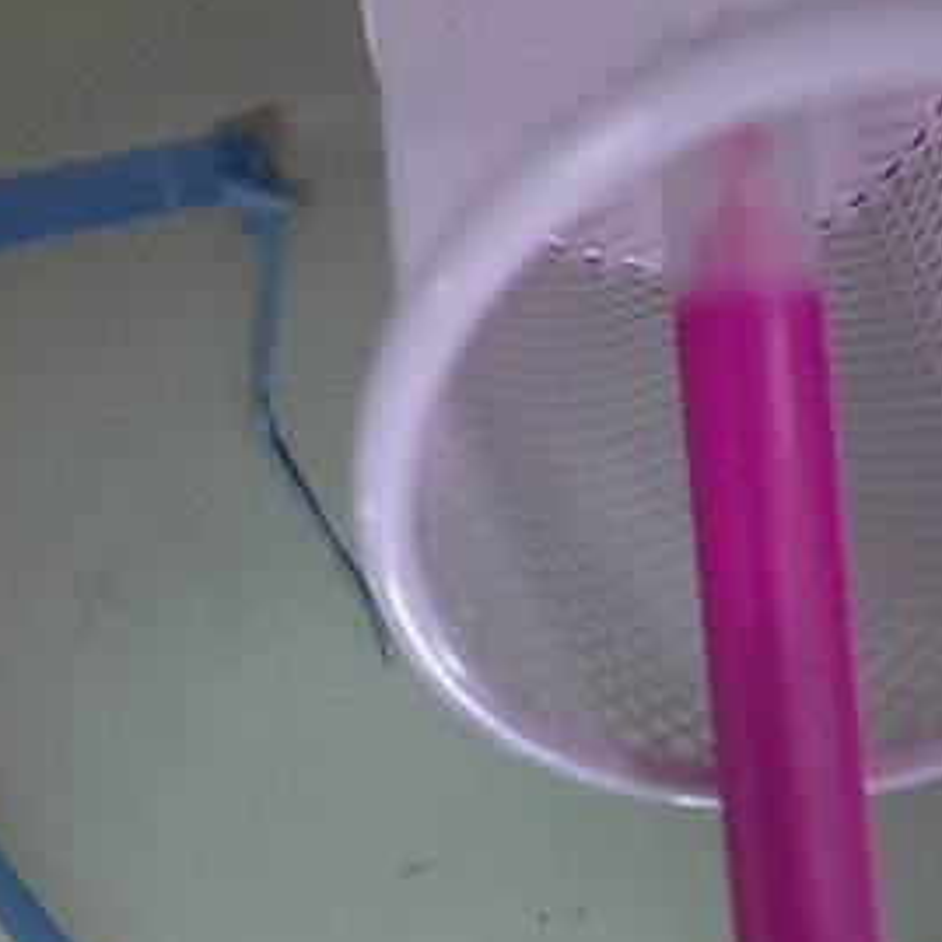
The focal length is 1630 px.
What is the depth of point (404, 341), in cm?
12.4
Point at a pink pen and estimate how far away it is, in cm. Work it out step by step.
Position in the image: (779, 656)
Edges: (704, 670), (857, 656)
Size in pixels = √((857 − 704)² + (670 − 656)²) = 154 px
Real size ≈ 1.3 cm
Distance from the camera = focal length × real size / size in pixels = 1630 × 1.3 / 154 = 13.8 cm
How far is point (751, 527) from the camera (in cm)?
13.2
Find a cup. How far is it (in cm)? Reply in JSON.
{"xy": [621, 64], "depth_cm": 12.2}
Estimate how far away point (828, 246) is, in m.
0.230
